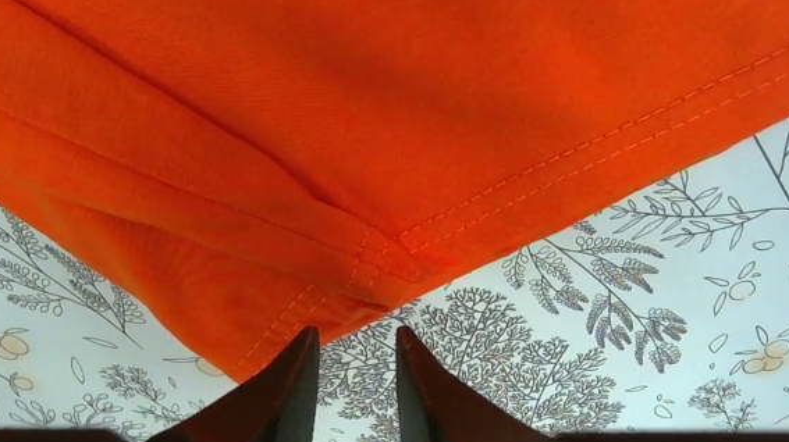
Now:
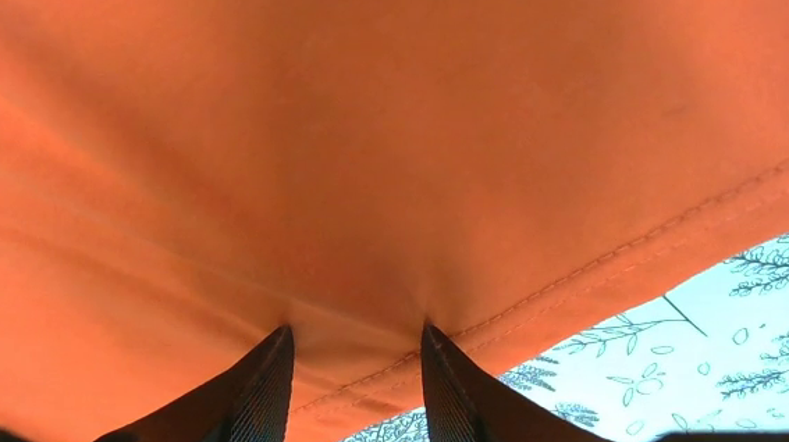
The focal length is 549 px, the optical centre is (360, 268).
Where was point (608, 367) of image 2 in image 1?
[709, 265]
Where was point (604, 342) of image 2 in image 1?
[711, 233]
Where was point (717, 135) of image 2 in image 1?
out of view
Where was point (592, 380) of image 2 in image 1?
[690, 280]
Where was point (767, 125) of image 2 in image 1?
out of view
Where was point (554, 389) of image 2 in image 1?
[652, 291]
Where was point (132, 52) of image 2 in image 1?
out of view
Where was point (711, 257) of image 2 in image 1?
out of view
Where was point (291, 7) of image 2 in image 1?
out of view
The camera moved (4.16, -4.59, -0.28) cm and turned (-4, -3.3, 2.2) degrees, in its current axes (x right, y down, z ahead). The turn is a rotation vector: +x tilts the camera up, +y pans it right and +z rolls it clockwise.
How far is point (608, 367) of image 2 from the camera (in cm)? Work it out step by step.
In image 1: (709, 265)
Lens distortion: small
Corrected for the turn = (709, 265) rotated by (4, 3.3, -2.2) degrees = (755, 211)
Disparity in y = 211 - 367 = -156 px
Pixels from centre = 211 - 268 = -57 px
Depth = (focal length * move down - pixels from centre * move ahead) / disparity = (549 * (-4.59) - (-57) * (-0.28)) / (-156) = (-2519.91 - 15.96) / (-156) = -2535.87 / (-156) = 16.3 cm
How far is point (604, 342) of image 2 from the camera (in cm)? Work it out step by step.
In image 1: (711, 233)
Lens distortion: small
Corrected for the turn = (711, 233) rotated by (4, 3.3, -2.2) degrees = (758, 177)
Disparity in y = 177 - 342 = -165 px
Pixels from centre = 177 - 268 = -91 px
Depth = (focal length * move down - pixels from centre * move ahead) / disparity = (549 * (-4.59) - (-91) * (-0.28)) / (-165) = (-2519.91 - 25.48) / (-165) = -2545.39 / (-165) = 15.4 cm
